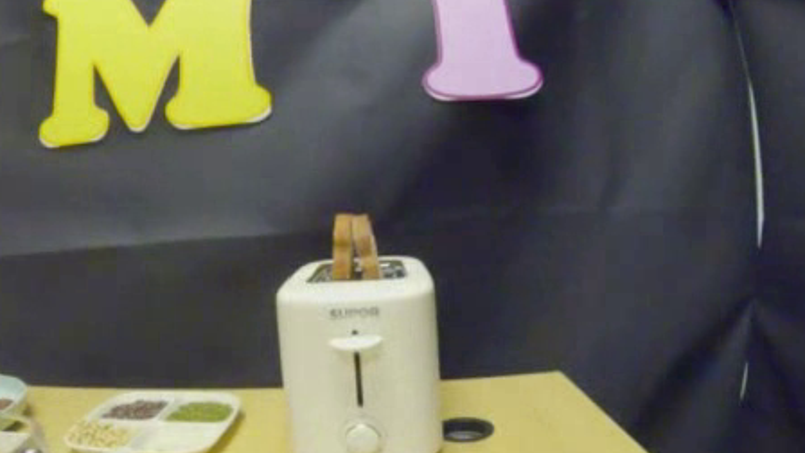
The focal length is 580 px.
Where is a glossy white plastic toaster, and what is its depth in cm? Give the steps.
Location: (354, 320)
Edge pixels: (282, 368), (438, 358)
Apparent span = sqrt((438 - 282)^2 + (368 - 358)^2) = 156 px
Real span ≈ 11.8 cm
Depth = focal length * real span / apparent span = 580 * 11.8 / 156 = 43.9 cm
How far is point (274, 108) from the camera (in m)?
0.741
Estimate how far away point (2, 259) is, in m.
0.725
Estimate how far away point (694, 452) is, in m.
0.834
